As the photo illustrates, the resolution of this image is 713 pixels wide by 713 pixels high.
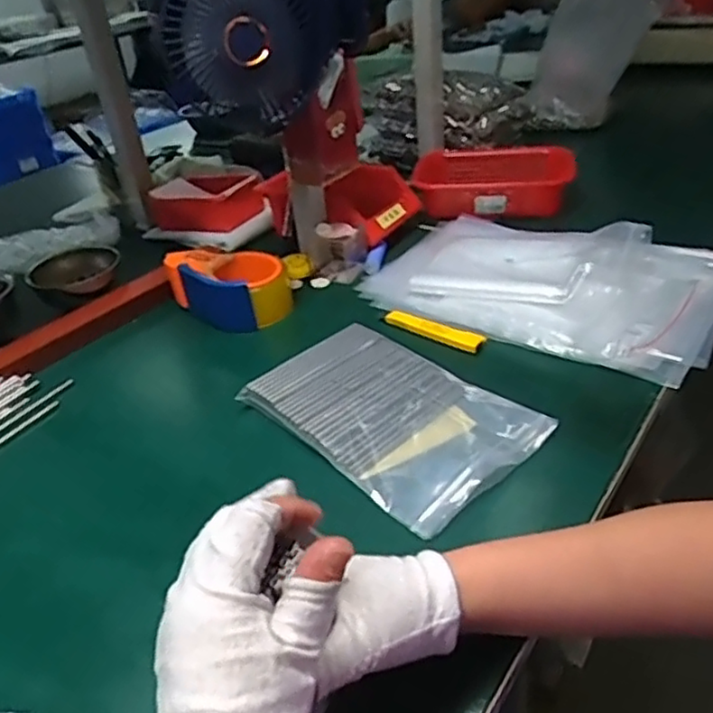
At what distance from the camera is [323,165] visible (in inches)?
29.28

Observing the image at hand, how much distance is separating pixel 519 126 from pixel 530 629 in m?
0.892

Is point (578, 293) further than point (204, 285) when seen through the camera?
No

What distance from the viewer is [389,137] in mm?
1093

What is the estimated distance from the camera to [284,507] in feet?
1.015

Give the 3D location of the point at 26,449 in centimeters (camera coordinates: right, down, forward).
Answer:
(-29.8, 8.4, 61.0)

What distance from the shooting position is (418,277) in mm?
761

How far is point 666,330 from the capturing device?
613mm

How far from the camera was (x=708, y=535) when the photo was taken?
373 mm

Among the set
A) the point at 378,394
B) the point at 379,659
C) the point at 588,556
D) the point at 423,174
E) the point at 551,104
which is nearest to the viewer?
the point at 379,659

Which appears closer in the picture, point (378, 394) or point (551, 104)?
point (378, 394)

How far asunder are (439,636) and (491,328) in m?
0.380

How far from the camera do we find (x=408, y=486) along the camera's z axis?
0.515 meters

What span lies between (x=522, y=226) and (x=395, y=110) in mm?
363

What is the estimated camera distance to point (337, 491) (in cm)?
53.1

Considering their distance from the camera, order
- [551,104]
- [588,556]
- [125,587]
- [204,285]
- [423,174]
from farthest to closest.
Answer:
[551,104], [423,174], [204,285], [125,587], [588,556]

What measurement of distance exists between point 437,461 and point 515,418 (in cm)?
8.1

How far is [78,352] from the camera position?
29.33 inches

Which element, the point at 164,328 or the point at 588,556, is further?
the point at 164,328

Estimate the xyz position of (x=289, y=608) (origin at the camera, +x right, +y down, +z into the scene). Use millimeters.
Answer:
(-28, 106, 283)

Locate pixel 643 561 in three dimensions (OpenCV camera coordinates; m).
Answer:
(0.157, 0.113, 0.371)

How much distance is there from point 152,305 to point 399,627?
1.870ft

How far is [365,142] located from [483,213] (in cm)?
30.3
